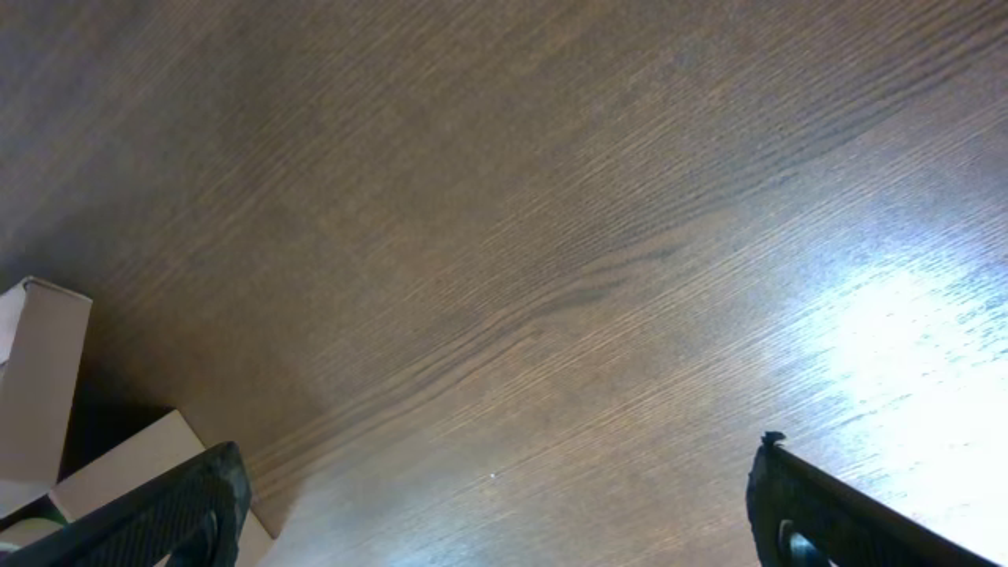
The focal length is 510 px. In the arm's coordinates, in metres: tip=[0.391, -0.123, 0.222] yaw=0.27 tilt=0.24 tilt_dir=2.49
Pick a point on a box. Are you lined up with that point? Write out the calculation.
Box: at (43, 312)
Spot straight below the gripper: (556, 250)
Offset right in the image: about -0.344 m
Offset up in the image: about -0.048 m
Image right, in the arm's axes = (cos(yaw), sin(yaw)) = (cos(0.27), sin(0.27)) = (0.964, 0.267)
Image up, in the arm's axes = (-sin(yaw), cos(yaw)) = (-0.267, 0.964)
Move = offset right * image right + offset up * image up = -0.344 * (0.964, 0.267) + (-0.048) * (-0.267, 0.964) = (-0.319, -0.138) m
Target = tip + move = (0.391, -0.123) + (-0.319, -0.138) = (0.072, -0.261) m
Length of the move = sqrt((-0.319)^2 + (-0.138)^2) = 0.348 m
Lined up (within 0.02 m)? 0.348 >= 0.02, so no
